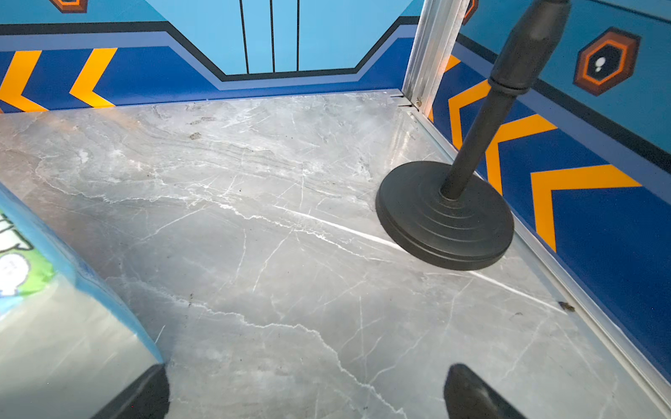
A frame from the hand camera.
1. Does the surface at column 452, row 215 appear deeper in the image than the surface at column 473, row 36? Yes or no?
No
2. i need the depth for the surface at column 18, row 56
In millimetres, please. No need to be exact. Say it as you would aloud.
Three hundred five millimetres
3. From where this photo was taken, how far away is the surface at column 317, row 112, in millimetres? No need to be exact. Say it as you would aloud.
Three hundred seventy-four millimetres
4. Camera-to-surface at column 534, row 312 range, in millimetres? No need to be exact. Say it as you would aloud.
Two hundred thirteen millimetres
